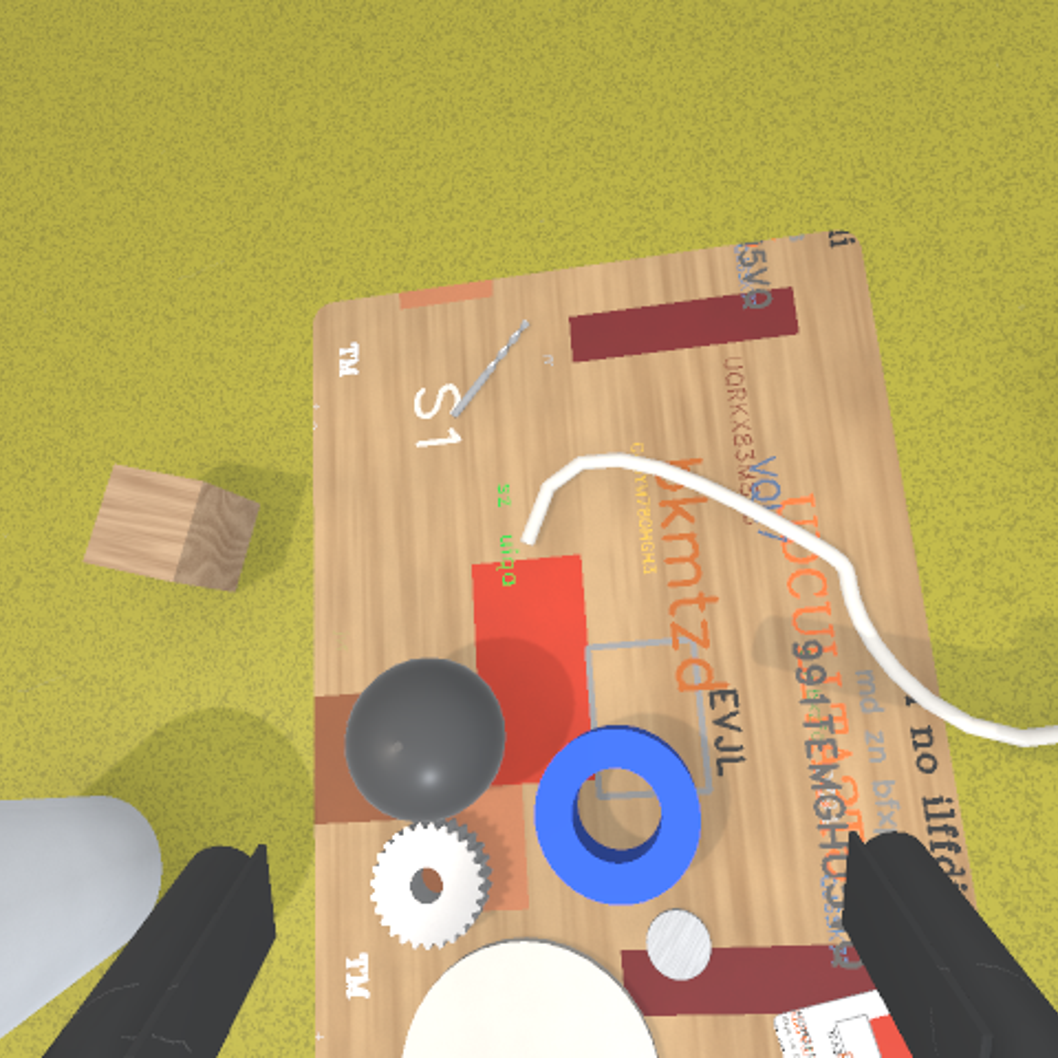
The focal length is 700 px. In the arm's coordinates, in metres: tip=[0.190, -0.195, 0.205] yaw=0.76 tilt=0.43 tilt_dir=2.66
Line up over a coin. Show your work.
Coin: at (677, 944)
Spot straight below the gripper: (616, 760)
Error right in the picture ≈ 0.019 m
Error up in the picture ≈ -0.065 m
Picture right, in the arm's axes = (cos(yaw), sin(yaw)) = (cos(0.76), sin(0.76)) = (0.725, 0.689)
Picture up, in the arm's axes = (-sin(yaw), cos(yaw)) = (-0.689, 0.725)
Move = error right × picture right + error up × picture up = 0.019 × (0.725, 0.689) + (-0.065) × (-0.689, 0.725) = (0.059, -0.034) m
Goal = tip + move = (0.190, -0.195) + (0.059, -0.034) = (0.249, -0.229) m
Length of the move = √(0.059² + (-0.034)²) = 0.068 m
Lined up already (within 0.02 m)? 0.068 ≥ 0.02, so no
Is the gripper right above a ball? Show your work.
Ball: at (424, 739)
Spot straight below the gripper: (616, 760)
Error right in the picture ≈ -0.059 m
Error up in the picture ≈ 0.012 m
Picture right, in the arm's axes = (cos(yaw), sin(yaw)) = (cos(0.76), sin(0.76)) = (0.725, 0.689)
Picture up, in the arm's axes = (-sin(yaw), cos(yaw)) = (-0.689, 0.725)
Move = error right × picture right + error up × picture up = -0.059 × (0.725, 0.689) + 0.012 × (-0.689, 0.725) = (-0.051, -0.032) m
Goal = tip + move = (0.190, -0.195) + (-0.051, -0.032) = (0.139, -0.227) m
Length of the move = √((-0.051)² + (-0.032)²) = 0.060 m
Lined up (within 0.02 m)? 0.060 ≥ 0.02, so no
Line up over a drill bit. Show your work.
Drill bit: at (488, 371)
Spot straight below the gripper: (616, 760)
Error right in the picture ≈ -0.051 m
Error up in the picture ≈ 0.161 m
Picture right, in the arm's axes = (cos(yaw), sin(yaw)) = (cos(0.76), sin(0.76)) = (0.725, 0.689)
Picture up, in the arm's axes = (-sin(yaw), cos(yaw)) = (-0.689, 0.725)
Move = error right × picture right + error up × picture up = -0.051 × (0.725, 0.689) + 0.161 × (-0.689, 0.725) = (-0.148, 0.082) m
Goal = tip + move = (0.190, -0.195) + (-0.148, 0.082) = (0.042, -0.113) m
Length of the move = √((-0.148)² + 0.082²) = 0.169 m
Lined up already (within 0.02 m)? 0.169 ≥ 0.02, so no
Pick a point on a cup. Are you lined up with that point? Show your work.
Cup: at (7, 911)
Spot straight below the gripper: (616, 760)
Error right in the picture ≈ -0.179 m
Error up in the picture ≈ -0.036 m
Picture right, in the arm's axes = (cos(yaw), sin(yaw)) = (cos(0.76), sin(0.76)) = (0.725, 0.689)
Picture up, in the arm's axes = (-sin(yaw), cos(yaw)) = (-0.689, 0.725)
Move = error right × picture right + error up × picture up = -0.179 × (0.725, 0.689) + (-0.036) × (-0.689, 0.725) = (-0.105, -0.149) m
Goal = tip + move = (0.190, -0.195) + (-0.105, -0.149) = (0.085, -0.344) m
Length of the move = √((-0.105)² + (-0.149)²) = 0.182 m
Lined up (within 0.02 m)? 0.182 ≥ 0.02, so no
